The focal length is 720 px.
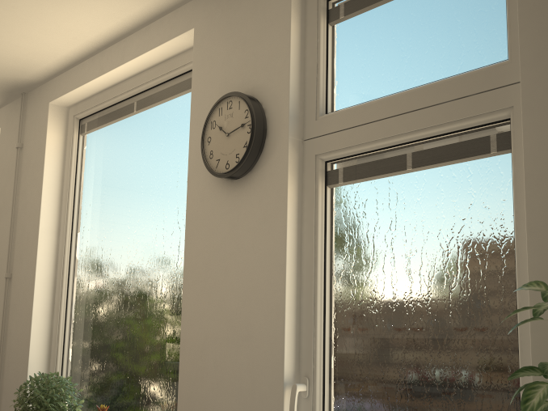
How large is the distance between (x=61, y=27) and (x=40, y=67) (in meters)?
0.65

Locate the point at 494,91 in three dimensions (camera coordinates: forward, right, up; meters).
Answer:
(2.27, 0.69, 0.36)

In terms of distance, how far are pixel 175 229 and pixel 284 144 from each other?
3.35ft

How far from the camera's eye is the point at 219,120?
10.1 ft

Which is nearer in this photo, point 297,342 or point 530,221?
point 530,221

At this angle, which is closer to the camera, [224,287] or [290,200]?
[290,200]

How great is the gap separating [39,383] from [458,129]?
2.70 meters

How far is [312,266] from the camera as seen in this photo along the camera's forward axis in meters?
2.74

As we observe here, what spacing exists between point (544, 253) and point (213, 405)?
5.05ft

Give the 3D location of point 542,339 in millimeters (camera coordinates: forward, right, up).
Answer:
(1943, 729, -363)

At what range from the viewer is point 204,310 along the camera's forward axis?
307 centimetres

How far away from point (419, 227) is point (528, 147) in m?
0.51

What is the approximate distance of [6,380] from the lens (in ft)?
14.6

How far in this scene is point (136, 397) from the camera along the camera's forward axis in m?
3.67

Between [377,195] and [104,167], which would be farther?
[104,167]

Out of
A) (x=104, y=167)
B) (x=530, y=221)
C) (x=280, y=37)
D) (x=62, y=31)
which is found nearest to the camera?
(x=530, y=221)

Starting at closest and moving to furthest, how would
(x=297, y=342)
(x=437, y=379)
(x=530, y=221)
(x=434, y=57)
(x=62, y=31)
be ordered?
(x=530, y=221)
(x=437, y=379)
(x=434, y=57)
(x=297, y=342)
(x=62, y=31)

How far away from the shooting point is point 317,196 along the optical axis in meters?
2.79

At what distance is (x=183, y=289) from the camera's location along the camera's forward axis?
3.20m

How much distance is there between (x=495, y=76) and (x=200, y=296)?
1.54 metres

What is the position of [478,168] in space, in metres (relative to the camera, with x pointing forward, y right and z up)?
(2.31, 0.66, 0.12)

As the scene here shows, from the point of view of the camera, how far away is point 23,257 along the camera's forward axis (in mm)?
4533

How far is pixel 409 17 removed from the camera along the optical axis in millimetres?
2616
